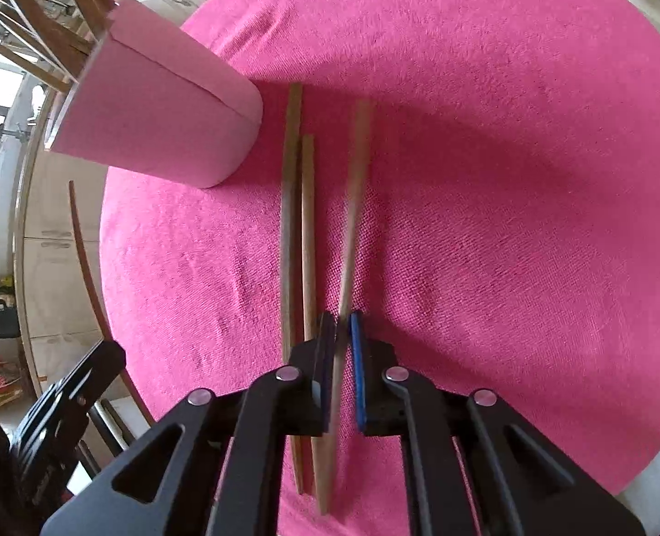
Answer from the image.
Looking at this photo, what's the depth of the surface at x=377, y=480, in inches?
around 4.7 in
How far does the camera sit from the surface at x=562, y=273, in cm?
around 8.8 cm
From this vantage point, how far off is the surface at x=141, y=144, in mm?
around 93 mm
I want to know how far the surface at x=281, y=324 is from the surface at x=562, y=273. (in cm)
around 13.2 cm
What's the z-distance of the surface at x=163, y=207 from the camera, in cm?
around 17.7 cm
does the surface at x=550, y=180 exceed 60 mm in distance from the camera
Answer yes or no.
yes
